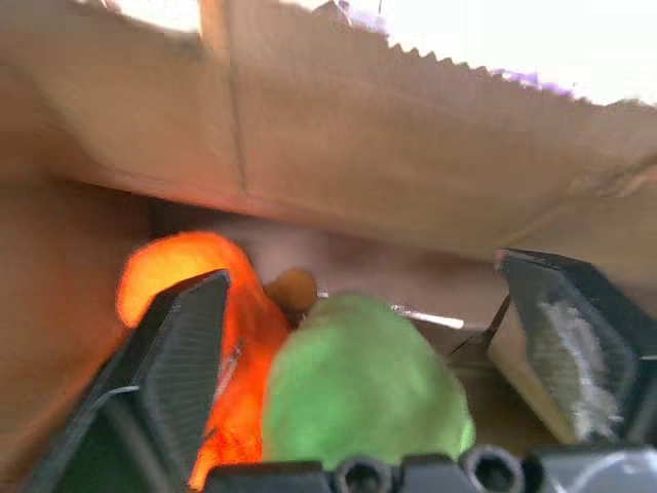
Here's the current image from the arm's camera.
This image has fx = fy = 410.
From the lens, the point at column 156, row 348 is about 6.9 cm away.
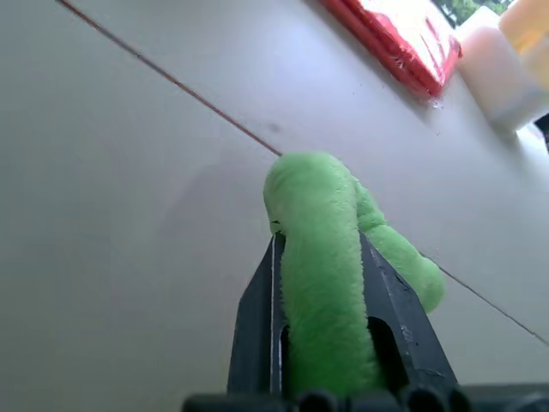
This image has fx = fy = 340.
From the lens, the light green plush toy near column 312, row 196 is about 7.8 cm away.
